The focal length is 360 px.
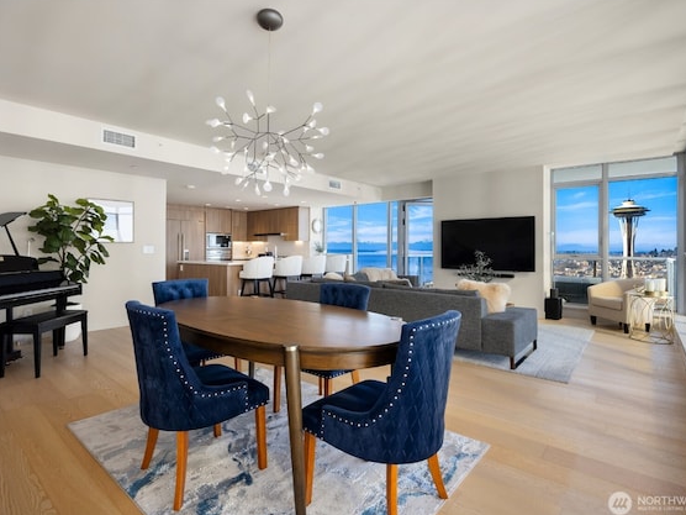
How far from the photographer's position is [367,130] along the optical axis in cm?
454

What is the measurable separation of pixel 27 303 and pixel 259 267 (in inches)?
159

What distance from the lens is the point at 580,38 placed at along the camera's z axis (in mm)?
2658

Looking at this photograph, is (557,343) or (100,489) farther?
(557,343)

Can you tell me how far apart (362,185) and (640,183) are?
495 cm

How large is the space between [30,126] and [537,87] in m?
4.96

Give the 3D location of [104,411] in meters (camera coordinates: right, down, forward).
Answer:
(-1.73, 1.12, 2.54)

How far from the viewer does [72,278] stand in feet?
14.1

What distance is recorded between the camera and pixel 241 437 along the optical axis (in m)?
2.25

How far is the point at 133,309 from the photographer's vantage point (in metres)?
1.66

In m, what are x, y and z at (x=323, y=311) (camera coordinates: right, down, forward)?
(-0.14, 0.38, 2.49)

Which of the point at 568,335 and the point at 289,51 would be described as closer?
the point at 289,51

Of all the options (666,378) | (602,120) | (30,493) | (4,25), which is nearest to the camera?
(30,493)

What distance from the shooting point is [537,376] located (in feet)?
11.3

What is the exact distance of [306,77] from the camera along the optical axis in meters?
3.10

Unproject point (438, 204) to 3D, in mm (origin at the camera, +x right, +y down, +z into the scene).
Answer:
(1939, -1085, 7493)

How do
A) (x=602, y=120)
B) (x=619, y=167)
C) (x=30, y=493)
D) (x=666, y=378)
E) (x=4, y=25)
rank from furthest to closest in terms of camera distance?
(x=619, y=167) > (x=602, y=120) > (x=666, y=378) > (x=4, y=25) > (x=30, y=493)

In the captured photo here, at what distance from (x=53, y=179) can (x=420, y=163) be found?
5.43 m

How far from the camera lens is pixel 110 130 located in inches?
162

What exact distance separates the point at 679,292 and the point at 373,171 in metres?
5.13

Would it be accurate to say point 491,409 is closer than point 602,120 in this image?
Yes

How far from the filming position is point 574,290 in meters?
6.75

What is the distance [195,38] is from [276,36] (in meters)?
0.58
